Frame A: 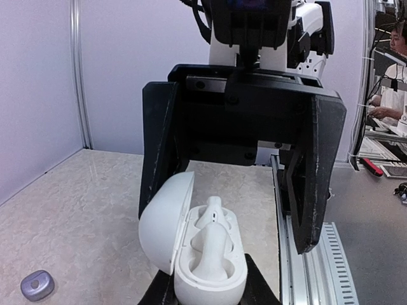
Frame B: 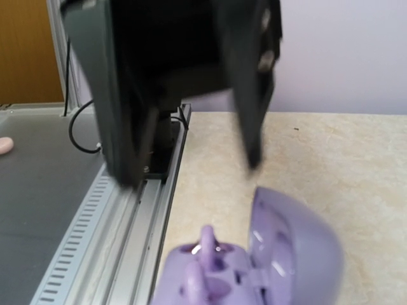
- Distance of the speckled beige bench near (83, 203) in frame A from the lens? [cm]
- It's roughly 49 centimeters from the lens.
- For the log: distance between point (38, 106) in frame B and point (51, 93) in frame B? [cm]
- Roughly 51 centimeters.
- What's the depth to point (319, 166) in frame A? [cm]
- The depth is 9 centimeters.
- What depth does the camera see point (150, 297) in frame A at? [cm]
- Somewhere near 6 centimeters.
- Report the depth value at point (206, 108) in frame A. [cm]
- Depth: 14 centimeters.
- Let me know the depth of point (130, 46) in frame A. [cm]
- It's roughly 69 centimeters from the lens.
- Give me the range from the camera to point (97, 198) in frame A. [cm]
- Point (97, 198) in frame A sits about 51 centimeters away.
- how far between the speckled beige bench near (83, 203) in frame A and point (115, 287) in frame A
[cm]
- The distance is about 27 centimeters.
